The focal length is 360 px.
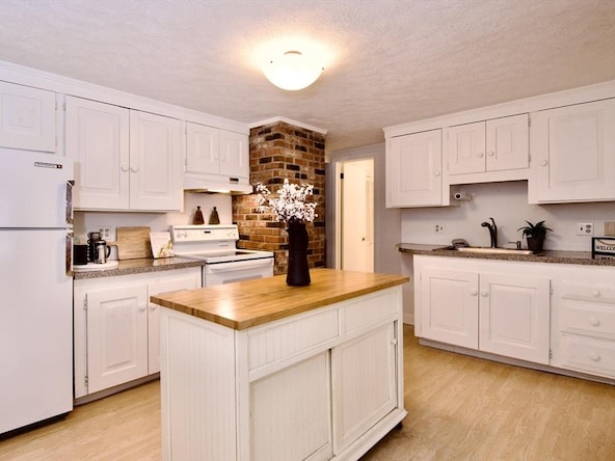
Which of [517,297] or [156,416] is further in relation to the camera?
[517,297]

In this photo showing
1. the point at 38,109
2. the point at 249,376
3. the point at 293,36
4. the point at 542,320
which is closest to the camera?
the point at 249,376

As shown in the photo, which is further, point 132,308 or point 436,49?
point 132,308

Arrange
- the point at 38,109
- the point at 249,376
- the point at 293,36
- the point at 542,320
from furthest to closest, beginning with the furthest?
the point at 542,320 > the point at 38,109 > the point at 293,36 > the point at 249,376

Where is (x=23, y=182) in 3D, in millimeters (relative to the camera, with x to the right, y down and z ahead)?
(-1606, -273, 2019)

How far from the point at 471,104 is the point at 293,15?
6.61 feet

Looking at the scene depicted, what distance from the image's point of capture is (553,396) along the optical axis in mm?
2543

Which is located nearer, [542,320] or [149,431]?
[149,431]

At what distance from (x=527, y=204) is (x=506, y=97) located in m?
1.02

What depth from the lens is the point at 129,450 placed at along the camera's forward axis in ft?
6.34

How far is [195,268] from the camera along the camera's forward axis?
2.97 m

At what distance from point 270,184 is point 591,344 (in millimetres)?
2852

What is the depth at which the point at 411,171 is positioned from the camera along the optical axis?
3.73 metres

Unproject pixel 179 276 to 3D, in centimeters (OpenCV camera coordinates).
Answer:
(-101, 36, 284)

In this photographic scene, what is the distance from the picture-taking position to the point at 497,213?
3.59 meters

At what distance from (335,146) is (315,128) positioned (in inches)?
36.7

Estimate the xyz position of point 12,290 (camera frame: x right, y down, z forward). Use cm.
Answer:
(-165, 34, 200)

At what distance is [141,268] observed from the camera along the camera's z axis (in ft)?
8.49

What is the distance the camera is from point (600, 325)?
104 inches

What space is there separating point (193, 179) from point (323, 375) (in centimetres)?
226

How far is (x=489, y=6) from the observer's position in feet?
5.75

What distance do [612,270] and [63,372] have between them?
3684 mm

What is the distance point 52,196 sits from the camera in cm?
212
